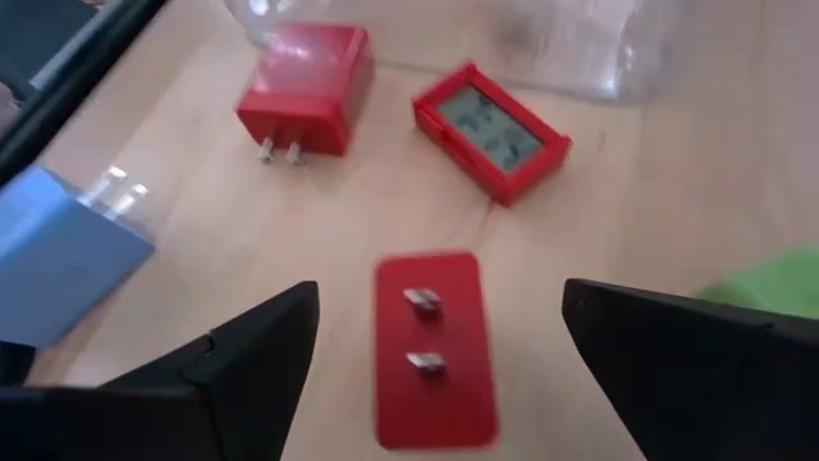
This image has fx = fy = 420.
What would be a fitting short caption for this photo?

Gripper above plug adapters and a small display

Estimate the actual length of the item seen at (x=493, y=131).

approximately 6.2 centimeters

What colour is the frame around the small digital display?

The frame around the display is red.

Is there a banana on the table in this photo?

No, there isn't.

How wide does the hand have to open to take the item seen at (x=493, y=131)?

approximately 3.7 centimeters

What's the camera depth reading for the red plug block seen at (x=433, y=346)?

approximately 9.7 centimeters

